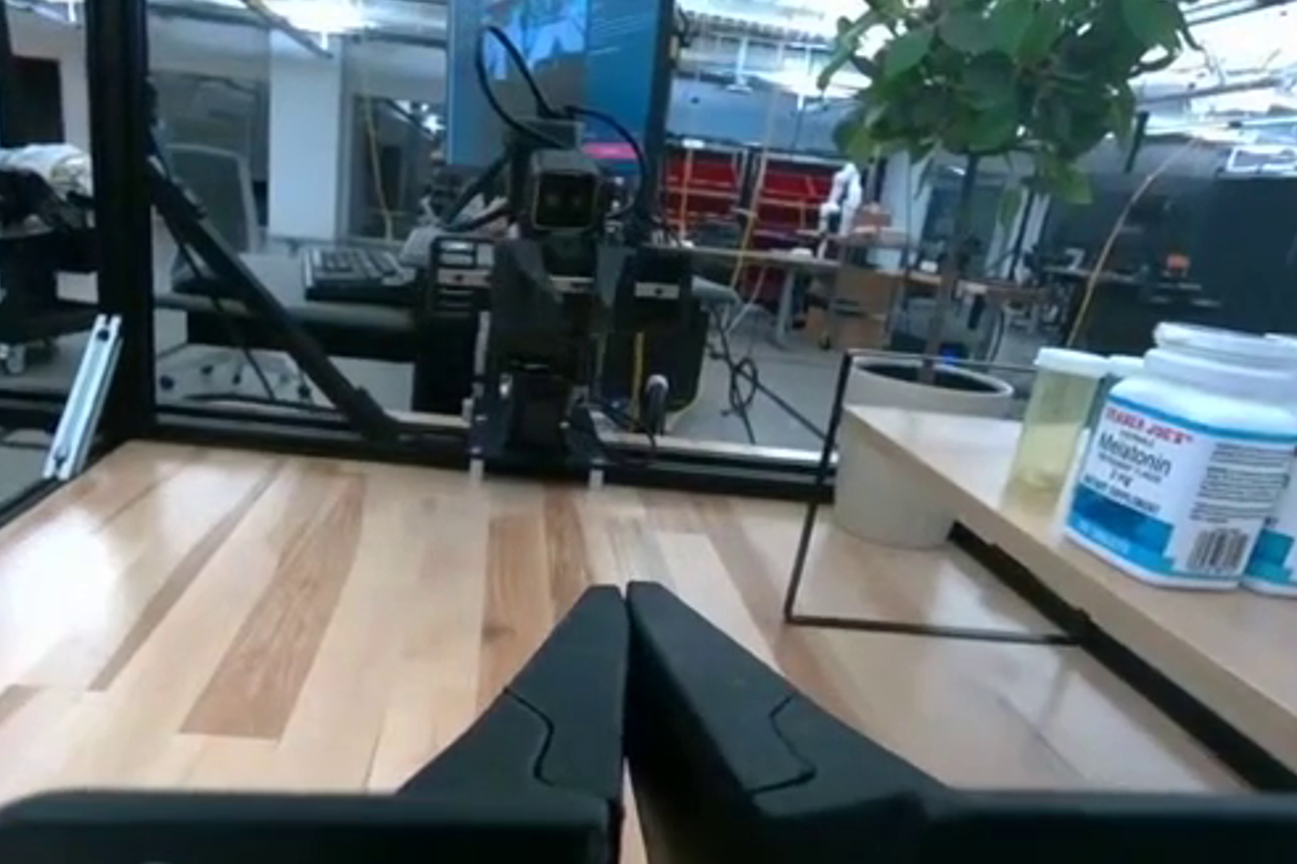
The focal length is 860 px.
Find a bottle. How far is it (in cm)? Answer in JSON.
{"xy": [1192, 447], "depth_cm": 28.6}
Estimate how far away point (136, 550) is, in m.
0.56
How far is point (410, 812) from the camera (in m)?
0.04
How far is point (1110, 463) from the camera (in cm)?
32.3
